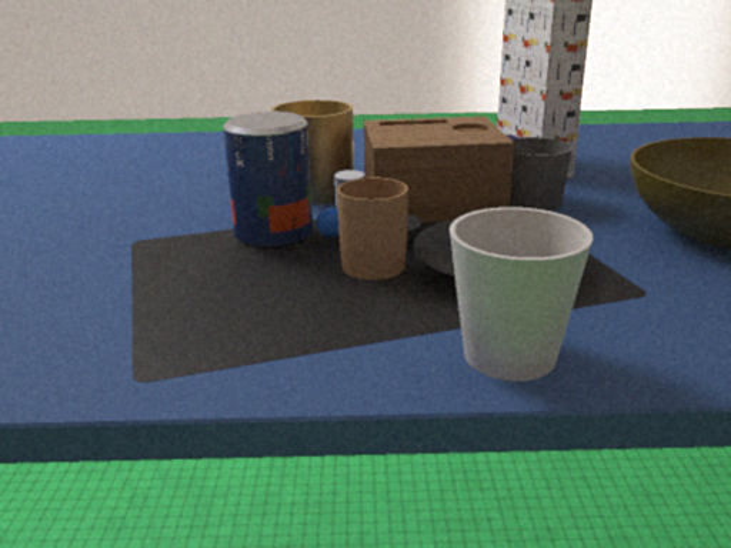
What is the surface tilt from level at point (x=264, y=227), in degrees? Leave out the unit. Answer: 90
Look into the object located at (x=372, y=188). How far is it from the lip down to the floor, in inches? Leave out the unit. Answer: 2.5
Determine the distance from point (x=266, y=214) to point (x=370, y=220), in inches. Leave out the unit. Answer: 4.5
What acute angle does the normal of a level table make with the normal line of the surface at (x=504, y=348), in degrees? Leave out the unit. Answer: 82
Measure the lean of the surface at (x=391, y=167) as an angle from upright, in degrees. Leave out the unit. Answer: 0
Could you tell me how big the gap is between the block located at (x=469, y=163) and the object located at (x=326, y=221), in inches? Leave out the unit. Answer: 1.4
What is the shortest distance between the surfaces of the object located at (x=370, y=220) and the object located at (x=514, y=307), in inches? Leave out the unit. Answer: 4.0
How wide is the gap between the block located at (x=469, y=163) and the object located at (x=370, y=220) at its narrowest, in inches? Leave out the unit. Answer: 2.7
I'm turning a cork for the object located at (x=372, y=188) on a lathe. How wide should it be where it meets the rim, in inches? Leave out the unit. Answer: 2.1
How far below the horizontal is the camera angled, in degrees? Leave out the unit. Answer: 25
